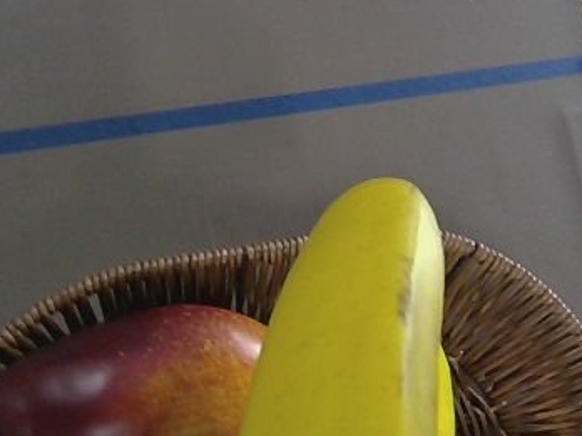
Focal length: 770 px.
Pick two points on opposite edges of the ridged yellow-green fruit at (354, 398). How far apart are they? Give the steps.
Physical size ≈ 3.2 cm
Edge pixels: (249, 395), (435, 401)
Size in pixels = √((435 - 249)² + (401 - 395)²) = 186 px
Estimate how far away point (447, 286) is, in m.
0.35
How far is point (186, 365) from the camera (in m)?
0.28
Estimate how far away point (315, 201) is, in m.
0.40
